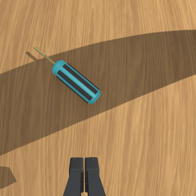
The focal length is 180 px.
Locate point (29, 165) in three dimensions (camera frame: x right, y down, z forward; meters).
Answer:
(-0.080, 0.081, 0.190)

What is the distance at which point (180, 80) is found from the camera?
0.788 ft

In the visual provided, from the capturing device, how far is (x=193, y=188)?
218 mm

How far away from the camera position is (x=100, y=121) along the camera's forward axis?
212 mm

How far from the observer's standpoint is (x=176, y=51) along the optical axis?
0.812ft

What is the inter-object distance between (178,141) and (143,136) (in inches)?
2.20

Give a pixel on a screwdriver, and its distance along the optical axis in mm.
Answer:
(74,80), 195 mm

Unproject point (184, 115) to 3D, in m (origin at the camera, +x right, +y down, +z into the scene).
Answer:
(0.123, 0.024, 0.233)

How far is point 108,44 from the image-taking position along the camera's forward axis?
0.231m

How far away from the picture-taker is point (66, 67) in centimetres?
19.5

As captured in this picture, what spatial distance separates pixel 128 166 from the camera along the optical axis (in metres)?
0.209

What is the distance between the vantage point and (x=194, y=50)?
0.255 metres

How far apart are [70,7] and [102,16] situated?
0.049 meters
